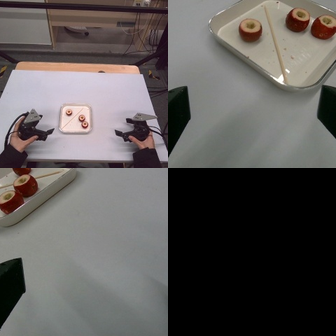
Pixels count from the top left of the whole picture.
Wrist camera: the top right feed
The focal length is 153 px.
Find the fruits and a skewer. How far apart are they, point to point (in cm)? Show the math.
Fruits: at (250, 30), depth ≈ 18.1 cm
Skewer: at (275, 43), depth ≈ 19.5 cm
Offset across the image ≈ 3.4 cm
Depth offset = 19.5 - 18.1 = 1.4 cm
Distance = √(offset across the image² + depth offset²) = √(3.4² + 1.4²) = 3.7 cm
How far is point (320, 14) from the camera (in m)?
0.22
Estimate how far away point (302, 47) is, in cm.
19.4
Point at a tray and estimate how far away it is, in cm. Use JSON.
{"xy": [303, 55], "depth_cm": 18.6}
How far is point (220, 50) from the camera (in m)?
0.19
